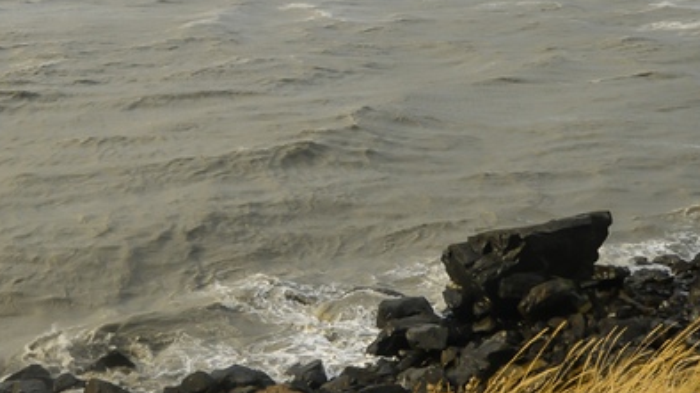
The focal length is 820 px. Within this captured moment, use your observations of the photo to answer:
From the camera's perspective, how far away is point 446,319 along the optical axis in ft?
41.6

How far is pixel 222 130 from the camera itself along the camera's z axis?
2309cm

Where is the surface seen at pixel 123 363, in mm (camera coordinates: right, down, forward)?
(-3187, 2340, 11424)

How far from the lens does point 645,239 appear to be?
1675cm

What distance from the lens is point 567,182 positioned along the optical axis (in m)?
20.1

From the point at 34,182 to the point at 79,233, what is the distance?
3496mm

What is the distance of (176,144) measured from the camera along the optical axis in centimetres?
2158

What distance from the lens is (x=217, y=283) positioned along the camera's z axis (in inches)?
566

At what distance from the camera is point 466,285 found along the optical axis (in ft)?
42.6

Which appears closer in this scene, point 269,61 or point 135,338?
point 135,338

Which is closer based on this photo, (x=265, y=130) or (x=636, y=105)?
(x=265, y=130)

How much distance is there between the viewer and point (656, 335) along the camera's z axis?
37.7 ft

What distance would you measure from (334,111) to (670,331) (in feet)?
49.7

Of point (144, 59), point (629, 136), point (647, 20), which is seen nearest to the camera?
point (629, 136)

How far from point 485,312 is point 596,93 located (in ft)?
63.5

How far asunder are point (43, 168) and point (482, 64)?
21.1m

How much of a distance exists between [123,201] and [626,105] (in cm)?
1762

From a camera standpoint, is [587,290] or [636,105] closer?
[587,290]

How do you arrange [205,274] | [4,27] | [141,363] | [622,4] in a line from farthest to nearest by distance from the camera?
[622,4]
[4,27]
[205,274]
[141,363]

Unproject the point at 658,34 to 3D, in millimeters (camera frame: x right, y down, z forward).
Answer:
(16181, -8886, 47448)

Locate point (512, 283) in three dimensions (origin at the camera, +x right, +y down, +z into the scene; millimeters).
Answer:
(2229, 1200, 12656)

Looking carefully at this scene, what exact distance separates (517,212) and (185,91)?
44.9 feet

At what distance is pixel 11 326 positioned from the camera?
494 inches
